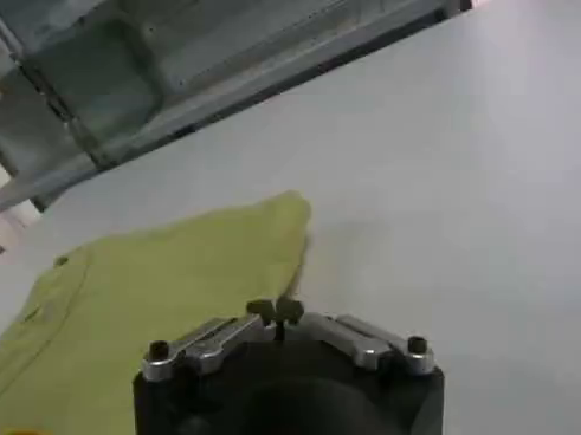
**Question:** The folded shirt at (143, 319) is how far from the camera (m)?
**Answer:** About 0.278 meters.

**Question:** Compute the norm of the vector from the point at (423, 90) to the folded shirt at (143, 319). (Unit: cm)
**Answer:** About 30.7 centimeters.

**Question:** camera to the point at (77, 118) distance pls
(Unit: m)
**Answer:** About 1.028 meters.

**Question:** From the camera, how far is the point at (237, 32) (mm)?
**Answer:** About 1275 millimeters.

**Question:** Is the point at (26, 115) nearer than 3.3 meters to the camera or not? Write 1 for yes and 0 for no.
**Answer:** 1

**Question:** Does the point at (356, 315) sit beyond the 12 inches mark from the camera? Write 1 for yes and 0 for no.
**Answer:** 0

